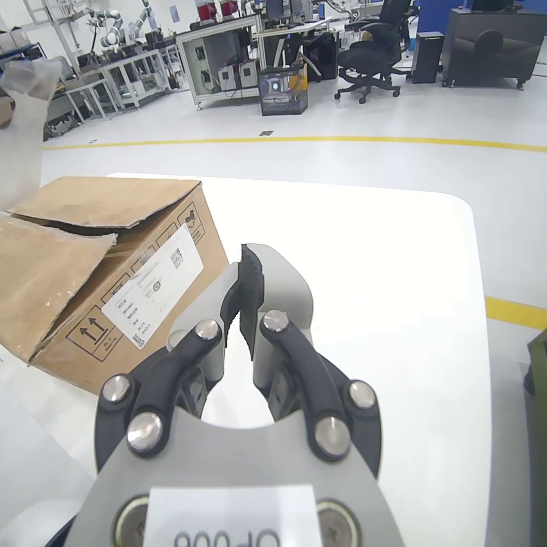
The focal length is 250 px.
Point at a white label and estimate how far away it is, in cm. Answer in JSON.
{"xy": [148, 297], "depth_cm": 26.6}
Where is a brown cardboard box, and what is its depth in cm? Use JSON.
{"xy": [36, 276], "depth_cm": 22.3}
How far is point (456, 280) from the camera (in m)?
0.318
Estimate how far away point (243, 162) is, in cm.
203.5
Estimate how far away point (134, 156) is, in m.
2.623
